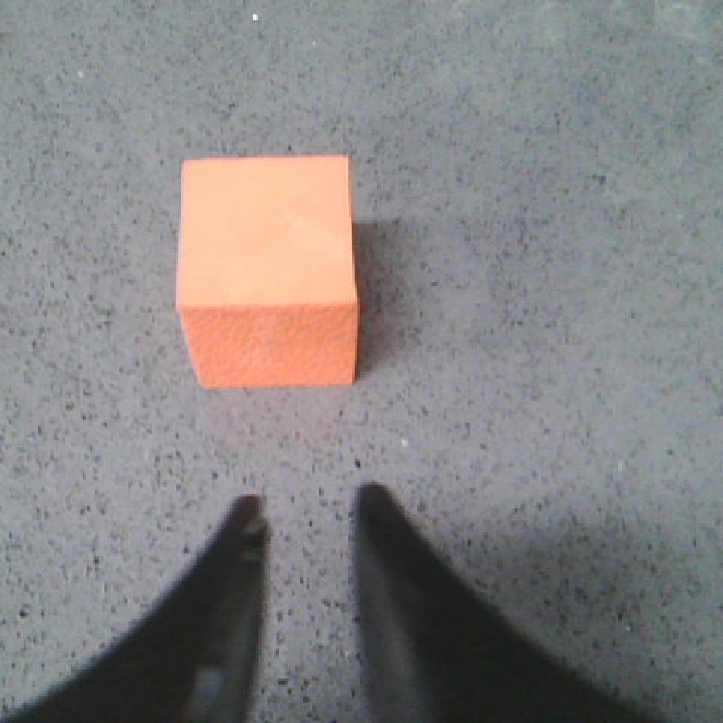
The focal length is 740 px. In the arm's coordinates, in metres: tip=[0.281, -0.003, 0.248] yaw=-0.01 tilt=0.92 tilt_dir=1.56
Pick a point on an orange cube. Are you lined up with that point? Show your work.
Orange cube: pixel (267, 262)
Where the gripper would land if it went straight down: (332, 683)
Error right in the picture ≈ -0.017 m
Error up in the picture ≈ 0.117 m
Picture right, in the arm's axes = (cos(yaw), sin(yaw)) = (cos(-0.01), sin(-0.01)) = (1.000, -0.010)
Picture up, in the arm's axes = (-sin(yaw), cos(yaw)) = (0.010, 1.000)
Move = error right × picture right + error up × picture up = -0.017 × (1.000, -0.010) + 0.117 × (0.010, 1.000) = (-0.016, 0.117) m
Target = tip + move = (0.281, -0.003) + (-0.016, 0.117) = (0.265, 0.114) m
Length of the move = √((-0.016)² + 0.117²) = 0.118 m
Lined up (within 0.02 m)? 0.118 ≥ 0.02, so no
